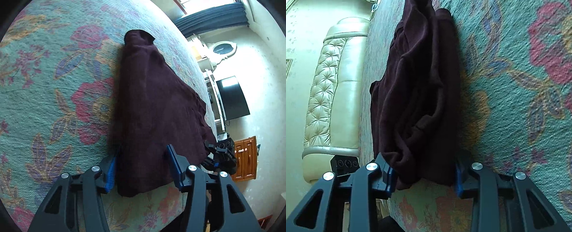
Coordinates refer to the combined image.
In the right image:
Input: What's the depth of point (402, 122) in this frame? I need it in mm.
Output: 97
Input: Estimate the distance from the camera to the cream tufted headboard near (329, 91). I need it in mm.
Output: 1074
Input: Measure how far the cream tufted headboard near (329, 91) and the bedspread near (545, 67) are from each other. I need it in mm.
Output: 1400
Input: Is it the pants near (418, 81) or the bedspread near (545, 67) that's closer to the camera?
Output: bedspread
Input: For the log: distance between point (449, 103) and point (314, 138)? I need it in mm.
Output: 1262
